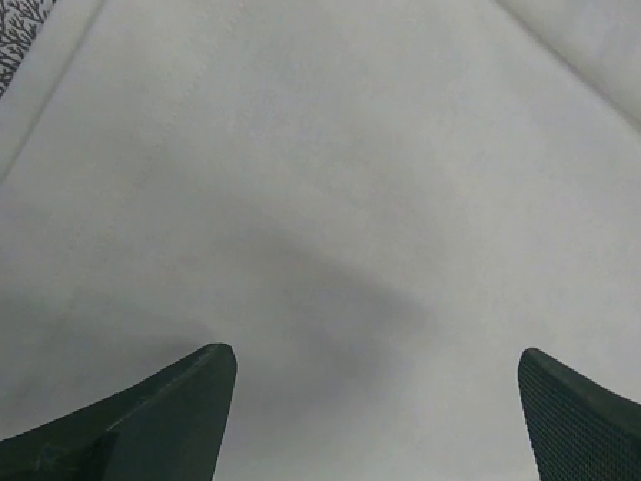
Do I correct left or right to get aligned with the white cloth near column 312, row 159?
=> Left
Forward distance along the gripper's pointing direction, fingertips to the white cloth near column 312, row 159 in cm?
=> 4.8 centimetres
